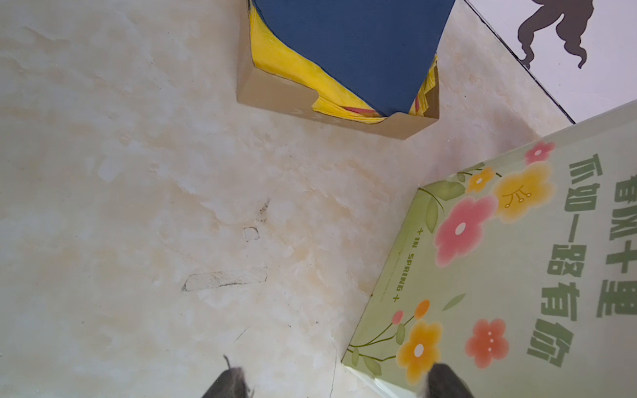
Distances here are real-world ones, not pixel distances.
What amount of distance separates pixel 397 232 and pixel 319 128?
13.8 centimetres

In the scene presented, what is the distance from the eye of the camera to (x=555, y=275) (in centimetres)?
18.1

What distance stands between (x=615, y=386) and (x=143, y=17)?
38.6 cm

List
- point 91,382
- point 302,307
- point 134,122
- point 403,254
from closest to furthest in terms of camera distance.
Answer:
1. point 91,382
2. point 134,122
3. point 302,307
4. point 403,254

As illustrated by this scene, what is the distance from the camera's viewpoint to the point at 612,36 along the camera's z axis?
1.698 feet

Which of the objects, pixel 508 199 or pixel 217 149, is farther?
pixel 217 149

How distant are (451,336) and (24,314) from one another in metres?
0.280

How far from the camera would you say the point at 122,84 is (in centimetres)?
27.3

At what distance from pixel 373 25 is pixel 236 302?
0.938 ft

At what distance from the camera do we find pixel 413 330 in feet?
0.823

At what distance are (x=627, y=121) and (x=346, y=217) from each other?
23.0cm

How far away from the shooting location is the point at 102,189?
254mm

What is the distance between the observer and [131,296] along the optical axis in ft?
0.815

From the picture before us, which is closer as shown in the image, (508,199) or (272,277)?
(508,199)

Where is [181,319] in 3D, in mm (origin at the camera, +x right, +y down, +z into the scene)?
(-106, 87, 260)

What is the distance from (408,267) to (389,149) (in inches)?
5.40

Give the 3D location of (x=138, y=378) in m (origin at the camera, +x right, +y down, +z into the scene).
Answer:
(-0.128, 0.120, 0.241)

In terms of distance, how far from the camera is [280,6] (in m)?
0.296

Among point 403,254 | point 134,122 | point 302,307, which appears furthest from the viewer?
point 403,254

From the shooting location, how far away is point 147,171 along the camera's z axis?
0.269 m

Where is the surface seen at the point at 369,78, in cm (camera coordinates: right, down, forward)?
(5.4, -11.6, 33.8)

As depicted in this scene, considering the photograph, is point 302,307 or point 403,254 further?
point 403,254

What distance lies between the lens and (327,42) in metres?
0.319
